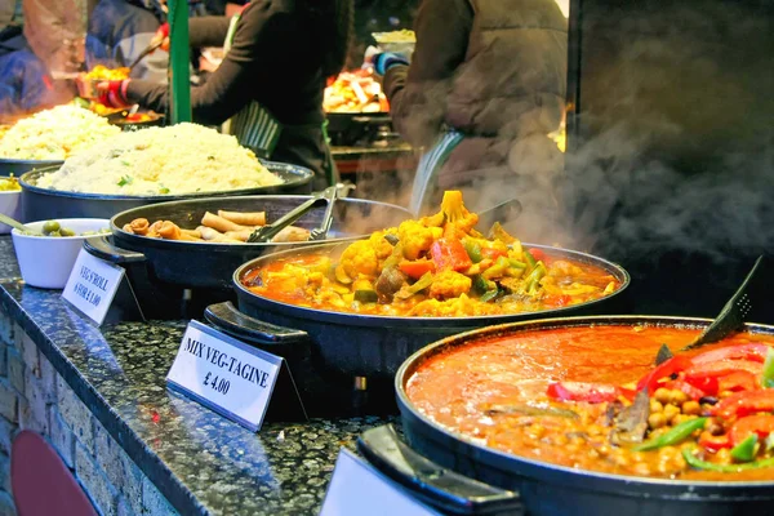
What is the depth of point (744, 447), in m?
0.94
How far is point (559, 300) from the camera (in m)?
1.64
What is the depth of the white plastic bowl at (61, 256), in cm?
257.4
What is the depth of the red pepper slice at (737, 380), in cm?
111.6
